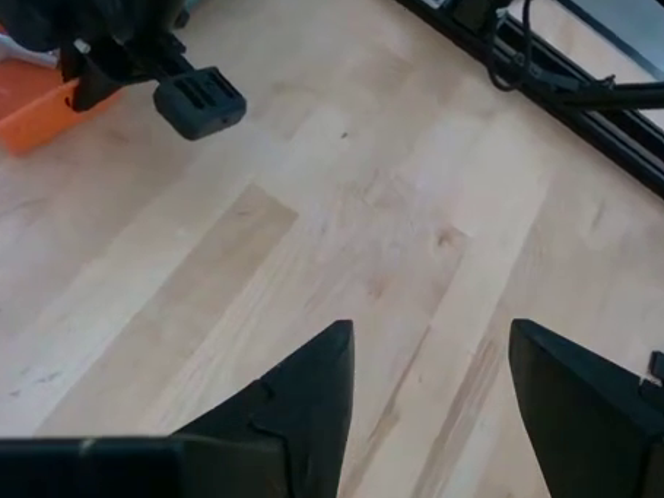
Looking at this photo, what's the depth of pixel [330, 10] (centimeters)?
49.4
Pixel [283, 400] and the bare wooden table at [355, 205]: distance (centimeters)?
35.3
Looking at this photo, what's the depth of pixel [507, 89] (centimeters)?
51.2
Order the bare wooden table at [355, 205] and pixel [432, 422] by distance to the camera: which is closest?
pixel [432, 422]
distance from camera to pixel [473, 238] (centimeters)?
43.2
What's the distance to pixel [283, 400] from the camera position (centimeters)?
6.9
